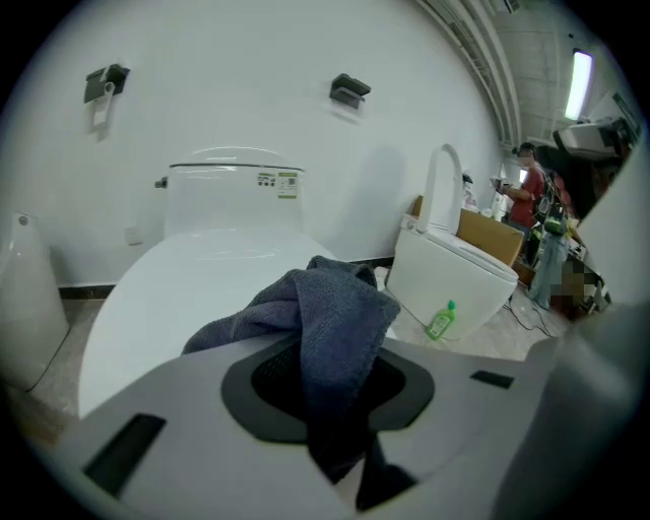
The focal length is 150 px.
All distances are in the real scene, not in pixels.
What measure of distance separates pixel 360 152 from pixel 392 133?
0.29 m

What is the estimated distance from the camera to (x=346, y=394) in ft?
0.21

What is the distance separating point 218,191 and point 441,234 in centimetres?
98.0

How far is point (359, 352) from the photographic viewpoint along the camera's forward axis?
0.221ft

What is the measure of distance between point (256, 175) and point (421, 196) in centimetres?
120.8

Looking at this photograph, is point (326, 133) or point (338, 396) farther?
point (326, 133)

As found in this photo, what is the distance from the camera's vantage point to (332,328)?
7.3 centimetres

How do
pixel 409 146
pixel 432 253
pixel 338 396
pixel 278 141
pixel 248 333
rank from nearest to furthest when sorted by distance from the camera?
1. pixel 338 396
2. pixel 248 333
3. pixel 278 141
4. pixel 432 253
5. pixel 409 146

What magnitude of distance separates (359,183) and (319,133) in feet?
1.13

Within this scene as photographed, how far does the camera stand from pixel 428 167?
97.5 centimetres

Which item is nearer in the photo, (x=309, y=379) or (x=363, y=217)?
(x=309, y=379)

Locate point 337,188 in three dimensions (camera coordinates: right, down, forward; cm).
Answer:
(7.2, -37.2, 77.6)

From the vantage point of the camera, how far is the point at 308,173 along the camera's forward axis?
0.67 metres

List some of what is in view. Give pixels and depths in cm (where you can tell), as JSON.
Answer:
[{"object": "cloth", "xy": [330, 309], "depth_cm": 7.8}, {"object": "lid", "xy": [183, 280]}]

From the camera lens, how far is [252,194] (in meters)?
0.36

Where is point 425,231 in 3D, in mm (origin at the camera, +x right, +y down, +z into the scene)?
(510, -135, 688)

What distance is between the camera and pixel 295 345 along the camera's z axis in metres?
0.08

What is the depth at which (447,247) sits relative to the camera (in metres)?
0.59
